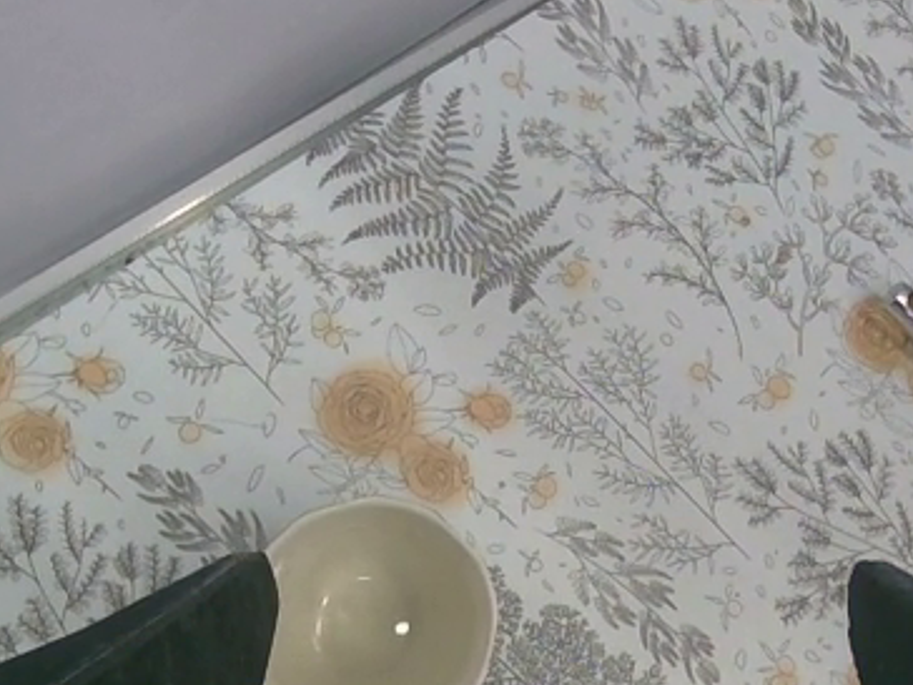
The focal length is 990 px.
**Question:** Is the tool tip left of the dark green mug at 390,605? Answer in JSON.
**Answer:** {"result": false}

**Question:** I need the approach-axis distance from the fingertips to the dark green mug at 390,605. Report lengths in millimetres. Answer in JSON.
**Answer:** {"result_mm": 123}

